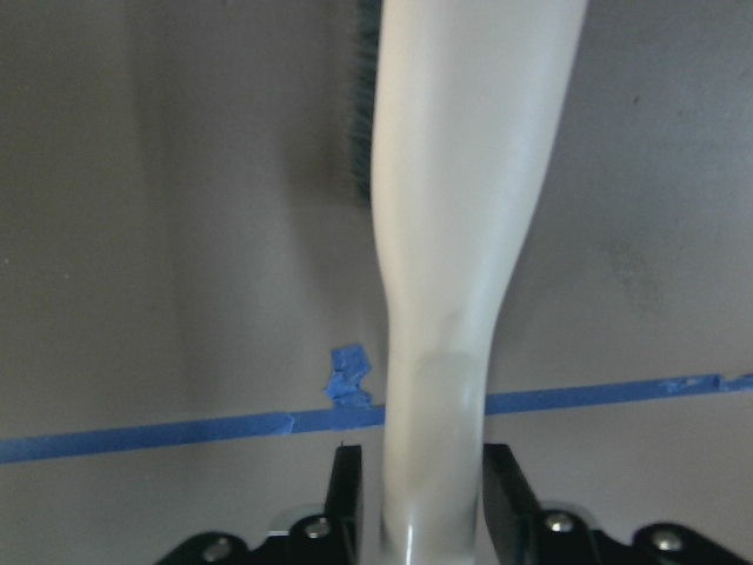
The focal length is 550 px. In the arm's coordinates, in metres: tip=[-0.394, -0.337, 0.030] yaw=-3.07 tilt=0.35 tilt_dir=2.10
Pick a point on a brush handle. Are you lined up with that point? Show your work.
Brush handle: pixel (474, 73)
Where the gripper would land: (394, 393)
Offset right in the picture ≈ 0.005 m
Offset up in the picture ≈ 0.112 m
Picture right, in the arm's axes = (cos(yaw), sin(yaw)) = (cos(-3.07), sin(-3.07)) = (-0.997, -0.072)
Picture up, in the arm's axes = (-sin(yaw), cos(yaw)) = (0.072, -0.997)
Move = offset right × picture right + offset up × picture up = 0.005 × (-0.997, -0.072) + 0.112 × (0.072, -0.997) = (0.003, -0.112) m
Target = tip + move = (-0.394, -0.337) + (0.003, -0.112) = (-0.391, -0.449) m
Distance to move = √(0.003² + (-0.112)²) = 0.112 m
Lined up (within 0.02 m)? 0.112 ≥ 0.02, so no
